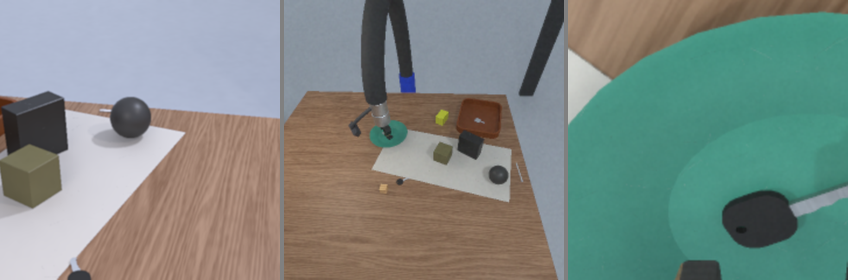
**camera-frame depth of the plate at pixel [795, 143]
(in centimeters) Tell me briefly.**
That's 13.3 cm.

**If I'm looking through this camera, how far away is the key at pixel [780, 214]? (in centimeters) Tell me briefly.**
14.8 cm or so.

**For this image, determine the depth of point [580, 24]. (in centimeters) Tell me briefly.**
Approximately 12.1 cm.

